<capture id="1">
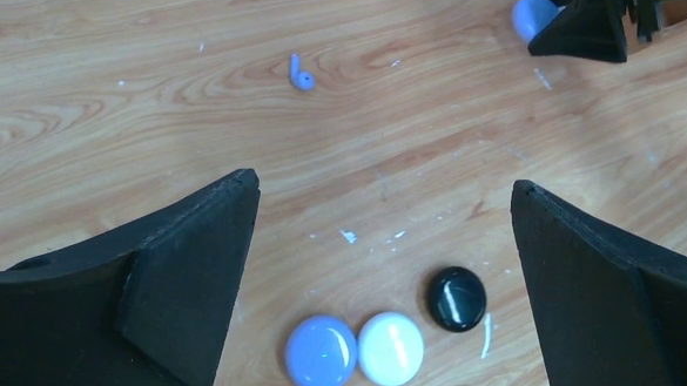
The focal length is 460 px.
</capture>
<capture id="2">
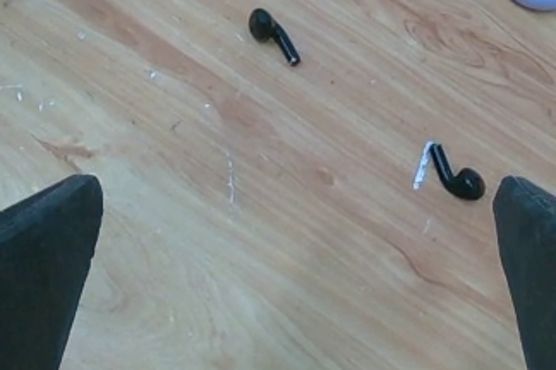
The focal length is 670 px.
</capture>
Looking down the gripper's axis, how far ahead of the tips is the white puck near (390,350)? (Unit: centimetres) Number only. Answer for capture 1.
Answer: 0.5
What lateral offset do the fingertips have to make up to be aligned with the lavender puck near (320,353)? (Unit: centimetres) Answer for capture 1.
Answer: 4.2 to the left
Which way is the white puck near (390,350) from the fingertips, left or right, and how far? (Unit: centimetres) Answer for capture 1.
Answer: 0.6 to the right
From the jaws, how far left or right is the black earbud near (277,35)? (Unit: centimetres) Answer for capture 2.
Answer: 1.7 to the left
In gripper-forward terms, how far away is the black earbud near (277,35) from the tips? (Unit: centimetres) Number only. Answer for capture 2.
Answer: 15.7
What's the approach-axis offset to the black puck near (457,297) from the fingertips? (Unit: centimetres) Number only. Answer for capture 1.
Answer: 4.4
